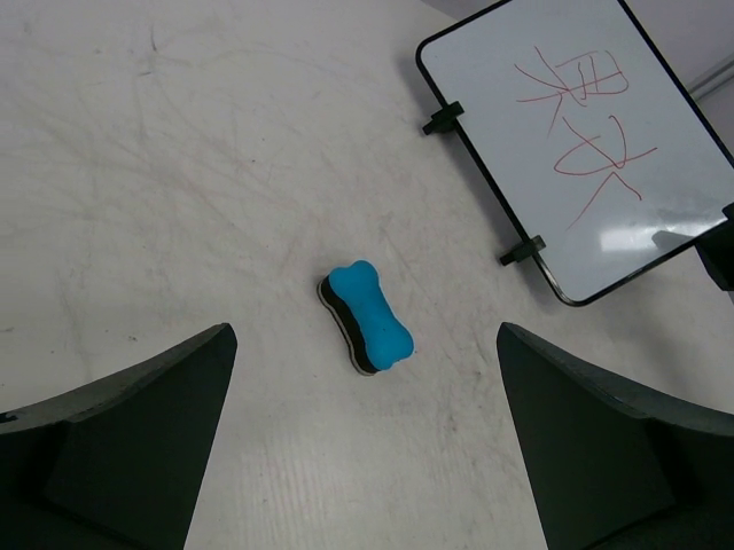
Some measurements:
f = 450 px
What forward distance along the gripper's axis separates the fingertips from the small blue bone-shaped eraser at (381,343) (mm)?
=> 68 millimetres along the approach axis.
